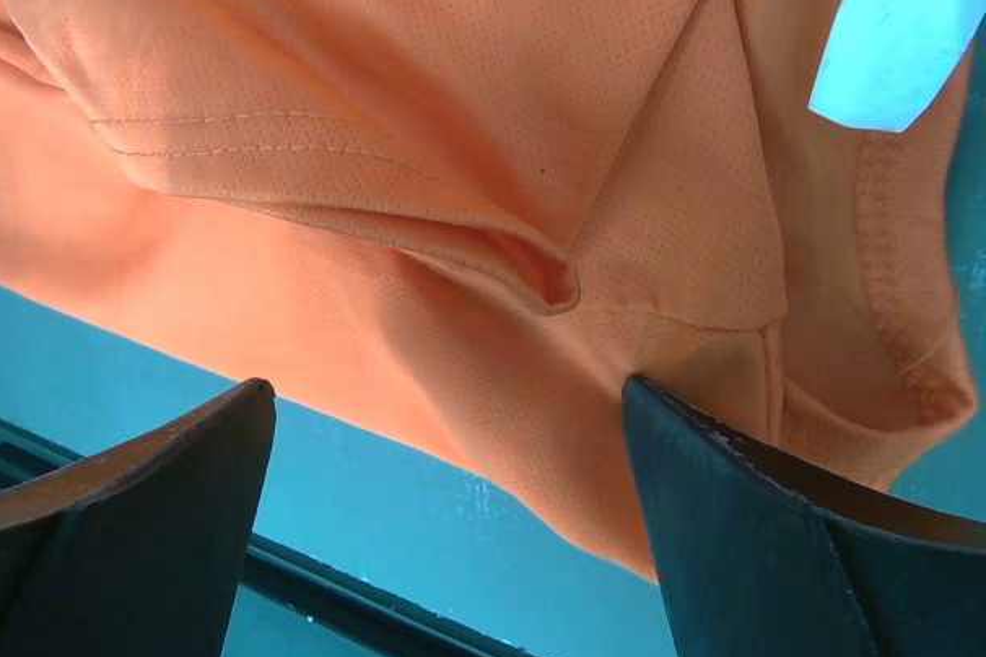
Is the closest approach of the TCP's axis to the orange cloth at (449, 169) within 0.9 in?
No.

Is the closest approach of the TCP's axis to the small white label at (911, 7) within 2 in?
No.

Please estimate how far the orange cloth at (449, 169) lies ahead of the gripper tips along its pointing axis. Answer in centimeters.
2.4 cm.

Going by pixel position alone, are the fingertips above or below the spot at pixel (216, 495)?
Above.

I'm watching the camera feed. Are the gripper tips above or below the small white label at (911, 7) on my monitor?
Below.

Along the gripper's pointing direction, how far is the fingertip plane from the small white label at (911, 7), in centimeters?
1.2 cm.

